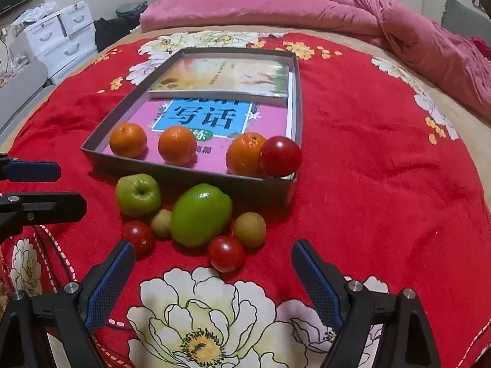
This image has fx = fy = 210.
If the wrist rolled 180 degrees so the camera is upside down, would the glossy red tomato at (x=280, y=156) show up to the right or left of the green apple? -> left
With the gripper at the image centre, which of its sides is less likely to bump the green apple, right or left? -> right
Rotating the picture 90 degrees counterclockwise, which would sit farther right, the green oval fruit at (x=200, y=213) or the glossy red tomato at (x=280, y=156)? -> the green oval fruit
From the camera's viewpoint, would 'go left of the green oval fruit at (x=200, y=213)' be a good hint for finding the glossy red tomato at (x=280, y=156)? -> no
